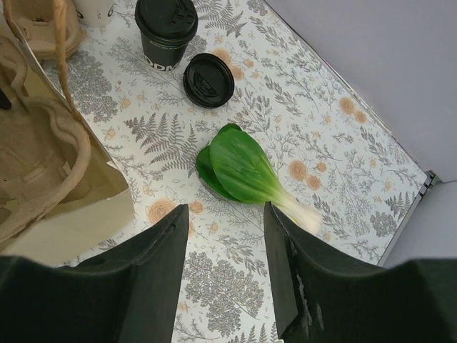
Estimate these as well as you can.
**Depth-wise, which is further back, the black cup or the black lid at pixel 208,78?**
The black lid

